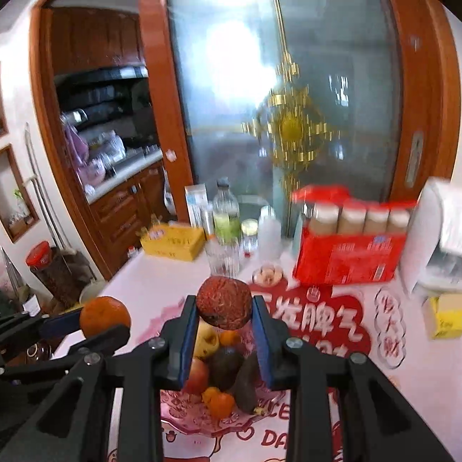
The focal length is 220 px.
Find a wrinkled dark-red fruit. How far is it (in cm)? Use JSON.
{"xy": [222, 299], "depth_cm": 10.4}
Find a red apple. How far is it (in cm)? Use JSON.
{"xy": [197, 384], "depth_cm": 29.8}
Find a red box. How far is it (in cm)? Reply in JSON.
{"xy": [334, 258], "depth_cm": 43.0}
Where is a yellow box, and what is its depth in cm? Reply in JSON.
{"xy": [179, 242], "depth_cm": 61.5}
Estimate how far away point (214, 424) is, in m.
0.241
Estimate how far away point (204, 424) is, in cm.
24.3
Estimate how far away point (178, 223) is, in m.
0.747
